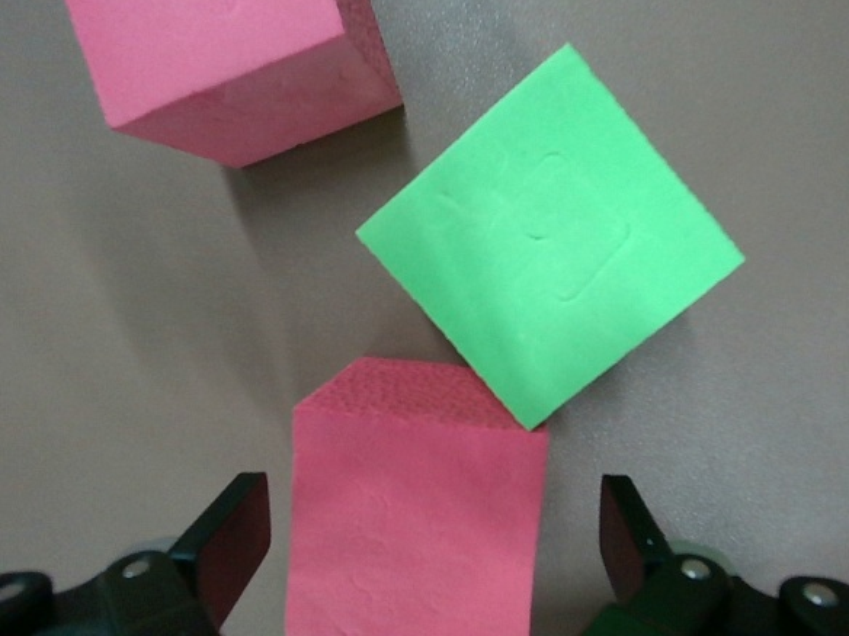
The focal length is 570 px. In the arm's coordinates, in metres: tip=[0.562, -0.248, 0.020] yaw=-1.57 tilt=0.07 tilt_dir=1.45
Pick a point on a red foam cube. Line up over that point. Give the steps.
Red foam cube: pixel (415, 522)
Spot straight below the gripper: (434, 506)
Error right in the image ≈ 0.000 m
Error up in the image ≈ 0.011 m, after correcting for the viewing angle (in raw pixels, the point is below the landing spot)
Image right, in the arm's axes = (cos(yaw), sin(yaw)) = (cos(-1.57), sin(-1.57)) = (0.001, -1.000)
Image up, in the arm's axes = (-sin(yaw), cos(yaw)) = (1.000, 0.001)
Move = error right · image right + error up · image up = 0.000 · (0.001, -1.000) + 0.011 · (1.000, 0.001) = (0.011, 0.000) m
Target = tip + move = (0.562, -0.248) + (0.011, 0.000) = (0.573, -0.248) m
Length of the move = √(0.011² + 0.000²) = 0.011 m
Lined up to begin with (within 0.02 m)? 0.011 < 0.02, so yes
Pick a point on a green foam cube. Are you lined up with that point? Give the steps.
Green foam cube: pixel (551, 266)
Spot straight below the gripper: (434, 506)
Error right in the image ≈ 0.032 m
Error up in the image ≈ 0.070 m
Image right, in the arm's axes = (cos(yaw), sin(yaw)) = (cos(-1.57), sin(-1.57)) = (0.001, -1.000)
Image up, in the arm's axes = (-sin(yaw), cos(yaw)) = (1.000, 0.001)
Move = error right · image right + error up · image up = 0.032 · (0.001, -1.000) + 0.070 · (1.000, 0.001) = (0.070, -0.032) m
Target = tip + move = (0.562, -0.248) + (0.070, -0.032) = (0.632, -0.280) m
Length of the move = √(0.070² + (-0.032)²) = 0.077 m
Lined up (within 0.02 m)? 0.077 ≥ 0.02, so no
